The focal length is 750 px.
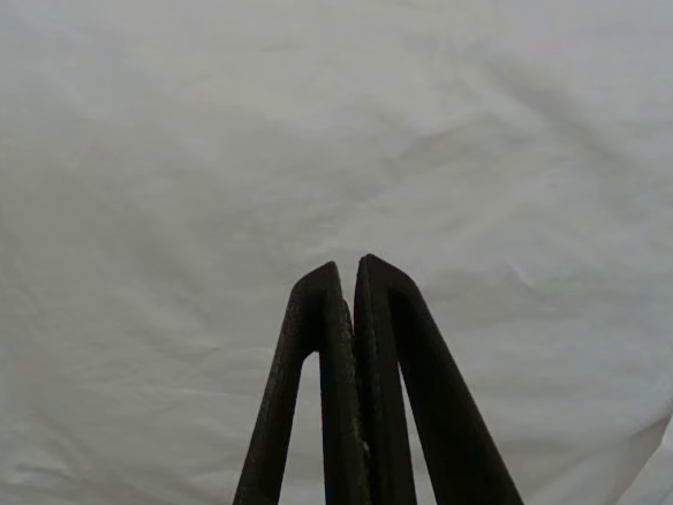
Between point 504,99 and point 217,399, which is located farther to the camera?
point 217,399

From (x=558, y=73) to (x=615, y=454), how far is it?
202 millimetres

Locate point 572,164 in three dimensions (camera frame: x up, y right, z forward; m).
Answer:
(0.043, 0.116, 0.389)

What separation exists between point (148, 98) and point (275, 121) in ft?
0.213

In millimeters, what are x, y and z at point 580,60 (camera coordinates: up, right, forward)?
(94, 120, 393)

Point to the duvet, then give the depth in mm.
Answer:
[236,127], 380 mm

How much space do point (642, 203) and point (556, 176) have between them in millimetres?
44

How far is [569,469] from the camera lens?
1.365 feet

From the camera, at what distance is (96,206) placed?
389mm

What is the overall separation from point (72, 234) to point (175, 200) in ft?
0.203

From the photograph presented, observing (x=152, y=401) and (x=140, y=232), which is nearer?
(x=140, y=232)

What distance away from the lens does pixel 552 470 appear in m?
0.417

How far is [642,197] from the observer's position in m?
0.387

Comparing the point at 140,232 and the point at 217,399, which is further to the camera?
the point at 217,399

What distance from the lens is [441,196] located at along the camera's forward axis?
391 millimetres

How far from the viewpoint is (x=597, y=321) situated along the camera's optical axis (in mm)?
397

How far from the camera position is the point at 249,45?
0.387m

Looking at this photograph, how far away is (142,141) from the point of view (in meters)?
0.380
